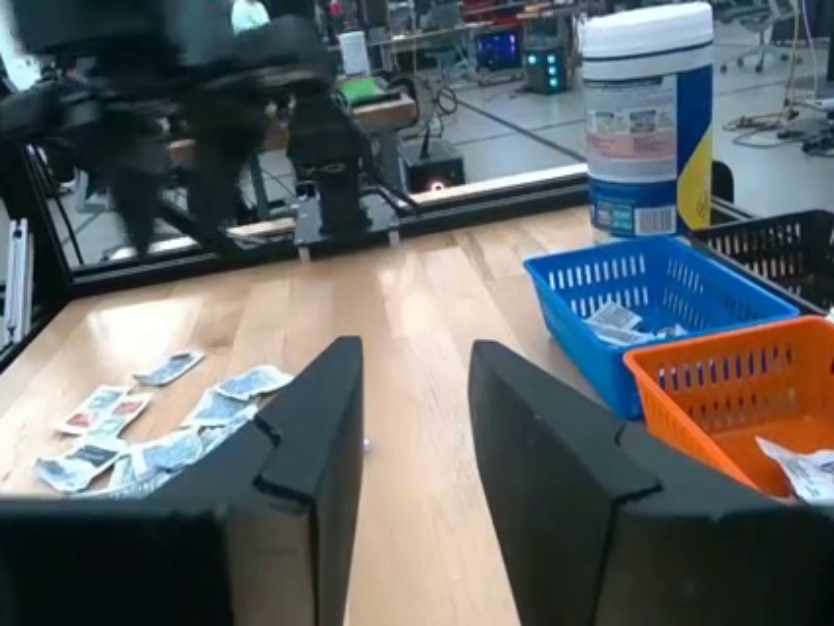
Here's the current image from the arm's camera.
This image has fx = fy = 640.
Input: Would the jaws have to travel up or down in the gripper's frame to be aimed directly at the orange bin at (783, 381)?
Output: It's down.
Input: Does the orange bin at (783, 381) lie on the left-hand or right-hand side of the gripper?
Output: Hmm, right.
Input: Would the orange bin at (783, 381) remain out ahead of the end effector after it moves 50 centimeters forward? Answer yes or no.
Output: No
